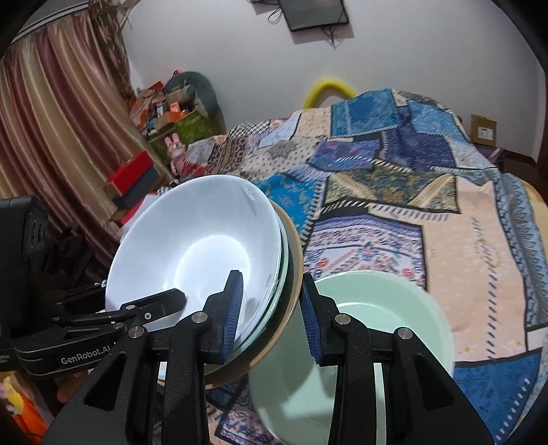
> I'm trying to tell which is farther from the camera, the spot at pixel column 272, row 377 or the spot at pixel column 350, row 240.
the spot at pixel column 350, row 240
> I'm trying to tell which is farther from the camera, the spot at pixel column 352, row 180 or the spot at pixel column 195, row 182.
the spot at pixel column 352, row 180
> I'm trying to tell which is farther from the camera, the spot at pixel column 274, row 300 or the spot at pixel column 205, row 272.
the spot at pixel column 205, row 272
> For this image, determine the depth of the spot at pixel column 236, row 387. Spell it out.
eighteen centimetres
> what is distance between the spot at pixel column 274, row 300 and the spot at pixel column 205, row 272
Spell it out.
nine centimetres
